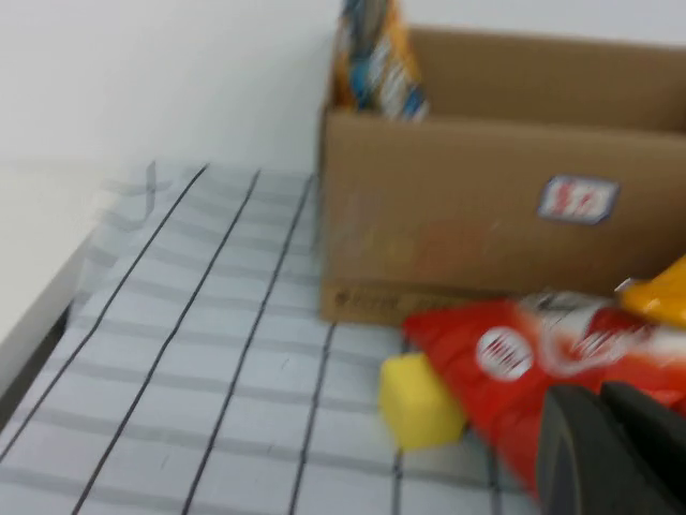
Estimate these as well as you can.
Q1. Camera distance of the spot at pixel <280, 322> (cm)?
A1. 41.1 centimetres

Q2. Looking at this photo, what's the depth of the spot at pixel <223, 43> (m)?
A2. 0.543 metres

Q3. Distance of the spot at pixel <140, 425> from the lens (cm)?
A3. 32.8 centimetres

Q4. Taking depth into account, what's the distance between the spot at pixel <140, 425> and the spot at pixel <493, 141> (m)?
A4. 0.231 metres

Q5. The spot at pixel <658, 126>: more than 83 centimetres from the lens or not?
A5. nope

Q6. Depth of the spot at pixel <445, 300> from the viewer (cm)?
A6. 39.7 centimetres

